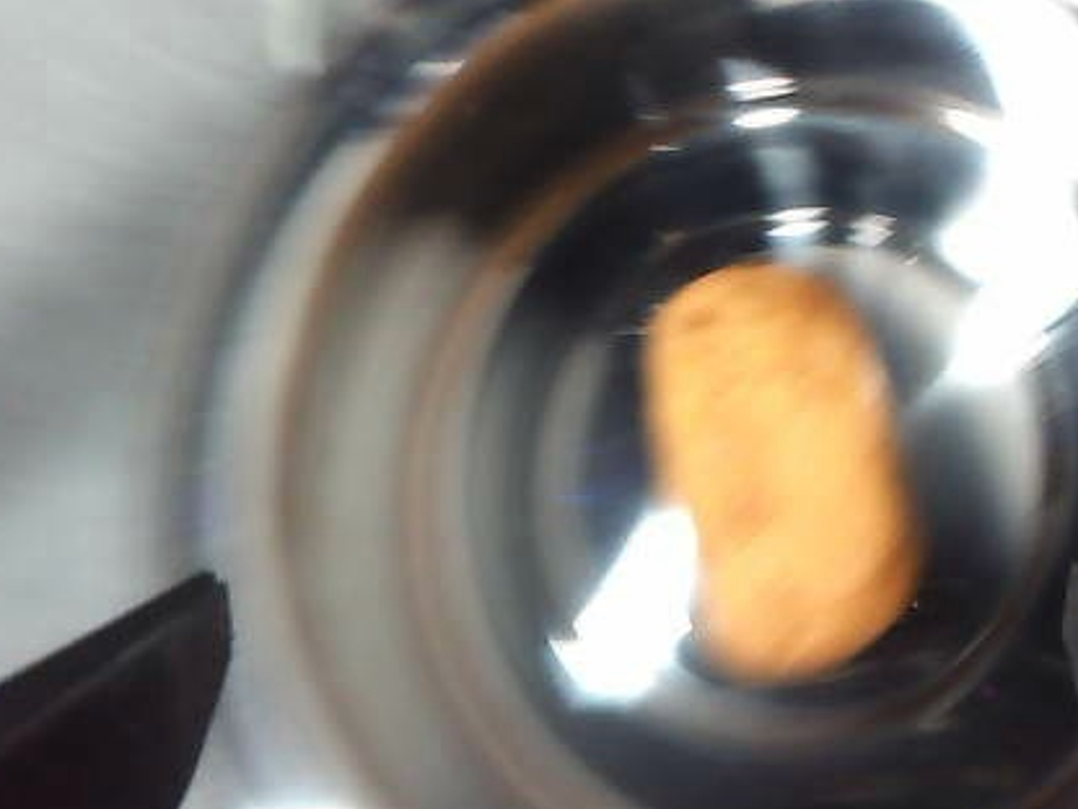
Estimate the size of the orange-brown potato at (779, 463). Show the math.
Real size ≈ 9.2 cm
Opposite edges: (736, 265), (824, 670)
Size in the image = sqrt((824 - 736)^2 + (670 - 265)^2) = 414 px
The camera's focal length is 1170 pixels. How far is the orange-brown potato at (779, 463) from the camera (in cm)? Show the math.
Distance from the camera = focal length * real size / size in the image = 1170 * 9.2 / 414 = 26.0 cm
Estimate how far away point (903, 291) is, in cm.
28.8
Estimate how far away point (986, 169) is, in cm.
26.4
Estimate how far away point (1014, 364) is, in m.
0.29
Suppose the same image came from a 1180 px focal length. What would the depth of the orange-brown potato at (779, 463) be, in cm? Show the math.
Distance from the camera = focal length * real size / size in the image = 1180 * 9.2 / 414 = 26.2 cm
